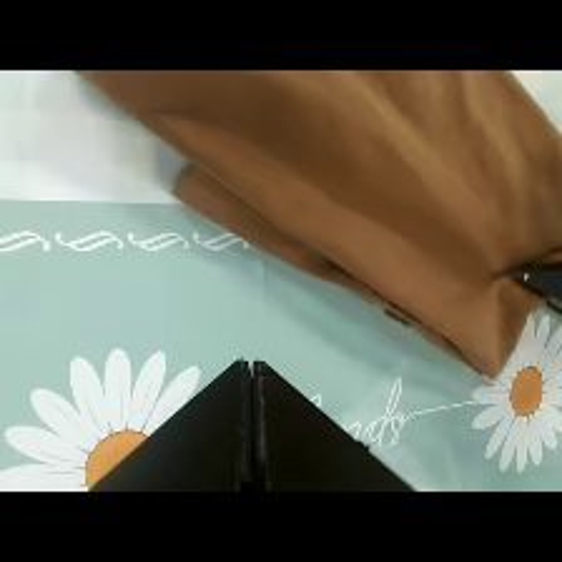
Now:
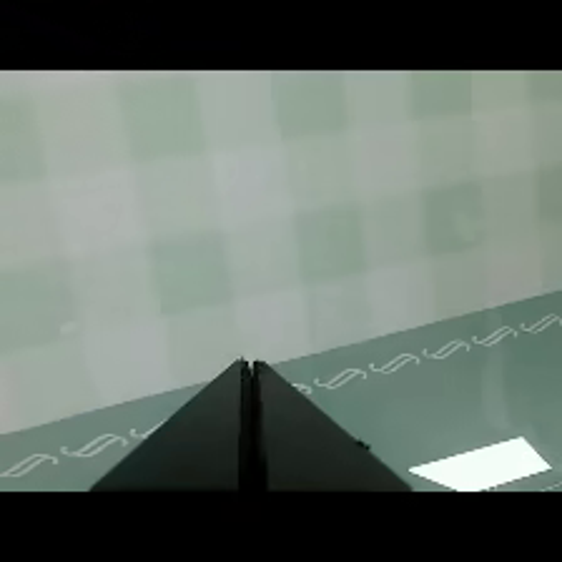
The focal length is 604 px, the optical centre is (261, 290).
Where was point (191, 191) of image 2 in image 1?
out of view
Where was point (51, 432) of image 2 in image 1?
out of view
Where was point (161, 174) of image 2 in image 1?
out of view
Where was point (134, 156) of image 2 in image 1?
out of view
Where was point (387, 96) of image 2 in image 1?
out of view
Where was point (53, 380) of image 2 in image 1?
out of view
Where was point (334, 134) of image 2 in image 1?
out of view
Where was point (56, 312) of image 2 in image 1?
out of view
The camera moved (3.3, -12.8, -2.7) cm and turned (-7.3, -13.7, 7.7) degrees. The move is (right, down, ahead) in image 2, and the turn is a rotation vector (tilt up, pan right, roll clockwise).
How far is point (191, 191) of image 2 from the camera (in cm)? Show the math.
In image 1: out of view, so can't triangulate
Estimated depth: about 30.7 cm
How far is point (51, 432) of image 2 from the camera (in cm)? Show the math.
In image 1: out of view, so can't triangulate
Estimated depth: about 30.2 cm
